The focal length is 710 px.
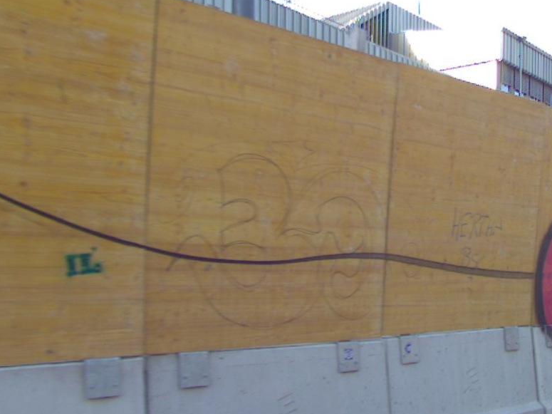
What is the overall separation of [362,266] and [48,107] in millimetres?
2470

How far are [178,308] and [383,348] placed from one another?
5.74 feet

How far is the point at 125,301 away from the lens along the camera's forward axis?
13.2 ft

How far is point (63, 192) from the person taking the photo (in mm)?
3850

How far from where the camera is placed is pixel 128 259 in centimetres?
407

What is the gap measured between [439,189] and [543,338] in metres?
2.01

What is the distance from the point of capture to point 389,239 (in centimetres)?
535

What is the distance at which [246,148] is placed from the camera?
4.56m

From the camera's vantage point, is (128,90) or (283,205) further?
(283,205)

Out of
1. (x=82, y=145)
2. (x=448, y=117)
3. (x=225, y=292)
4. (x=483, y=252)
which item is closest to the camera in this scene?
(x=82, y=145)

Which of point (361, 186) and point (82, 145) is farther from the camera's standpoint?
point (361, 186)

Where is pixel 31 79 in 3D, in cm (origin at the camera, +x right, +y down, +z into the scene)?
(-125, -62, 375)

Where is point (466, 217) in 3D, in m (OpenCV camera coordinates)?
(1.61, 0.09, 5.88)

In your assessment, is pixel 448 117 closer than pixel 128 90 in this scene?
No

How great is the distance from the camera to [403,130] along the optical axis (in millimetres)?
5390

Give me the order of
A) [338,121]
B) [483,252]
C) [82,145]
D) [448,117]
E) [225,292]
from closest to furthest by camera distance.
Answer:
1. [82,145]
2. [225,292]
3. [338,121]
4. [448,117]
5. [483,252]

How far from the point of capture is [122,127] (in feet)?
13.4

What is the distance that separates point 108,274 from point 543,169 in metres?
4.32

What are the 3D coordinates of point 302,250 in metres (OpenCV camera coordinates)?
(0.18, 0.29, 4.84)

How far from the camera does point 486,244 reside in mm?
6069

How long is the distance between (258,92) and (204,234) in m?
0.96

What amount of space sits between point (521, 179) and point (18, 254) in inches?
174

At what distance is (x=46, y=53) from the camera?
3789mm
